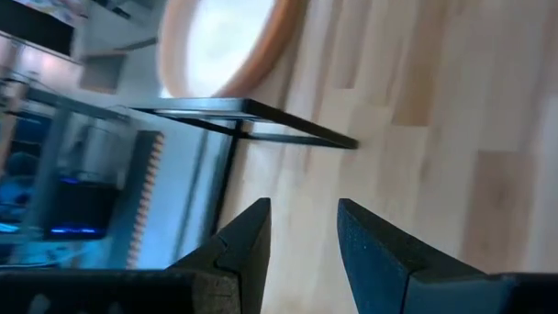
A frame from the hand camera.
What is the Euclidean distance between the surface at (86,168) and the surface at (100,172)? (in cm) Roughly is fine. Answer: About 12 centimetres apart.
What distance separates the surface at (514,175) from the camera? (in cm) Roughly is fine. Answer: Approximately 25 centimetres.
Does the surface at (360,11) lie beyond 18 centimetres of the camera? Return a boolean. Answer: true
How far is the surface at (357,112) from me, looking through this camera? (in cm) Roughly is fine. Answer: The depth is 36 centimetres.
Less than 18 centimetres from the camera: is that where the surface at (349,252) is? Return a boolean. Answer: true
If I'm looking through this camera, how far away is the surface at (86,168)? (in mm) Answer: Its depth is about 2882 millimetres.
